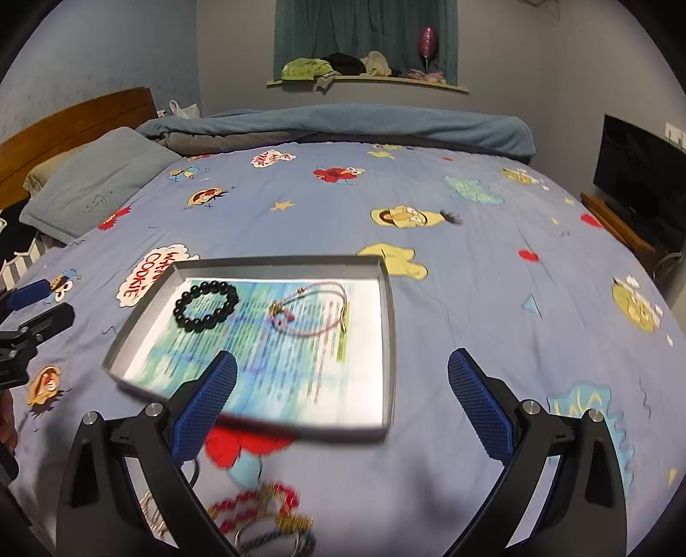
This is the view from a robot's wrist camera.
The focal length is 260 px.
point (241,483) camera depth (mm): 146
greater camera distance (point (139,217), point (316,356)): point (139,217)
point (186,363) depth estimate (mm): 236
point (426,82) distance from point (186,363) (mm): 2310
